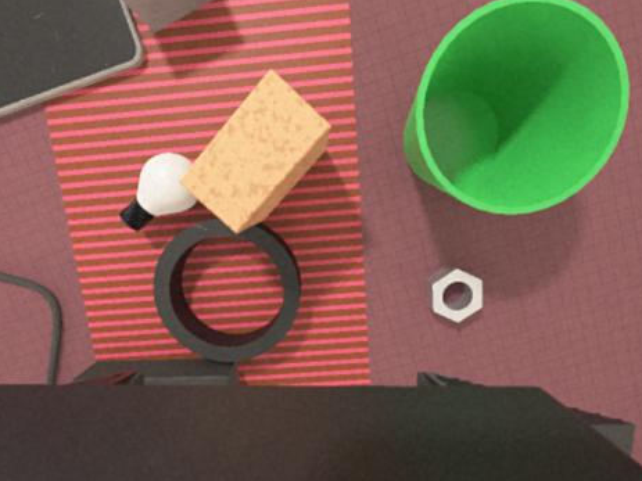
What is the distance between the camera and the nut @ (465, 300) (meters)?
0.257 meters
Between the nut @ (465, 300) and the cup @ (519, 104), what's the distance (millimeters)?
125 millimeters
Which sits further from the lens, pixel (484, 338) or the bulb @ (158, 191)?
pixel (484, 338)
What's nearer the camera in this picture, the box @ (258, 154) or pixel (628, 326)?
the box @ (258, 154)
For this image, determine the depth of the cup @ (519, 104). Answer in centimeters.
22.5 centimeters
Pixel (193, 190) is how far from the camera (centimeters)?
16.6 centimeters
